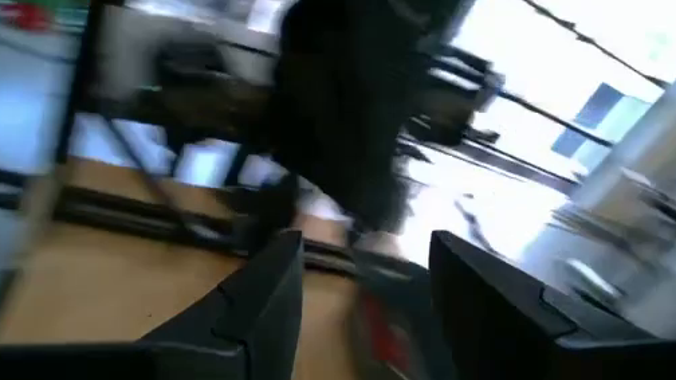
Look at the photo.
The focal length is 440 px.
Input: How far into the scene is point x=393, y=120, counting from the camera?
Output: 0.226 m
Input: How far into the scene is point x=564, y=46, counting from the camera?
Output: 4.012 m
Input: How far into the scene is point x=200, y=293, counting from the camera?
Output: 0.723 m
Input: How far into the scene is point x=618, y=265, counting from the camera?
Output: 3.615 m
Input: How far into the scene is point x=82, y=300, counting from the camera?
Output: 0.613 m
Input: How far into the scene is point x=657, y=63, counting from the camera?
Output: 3.973 m
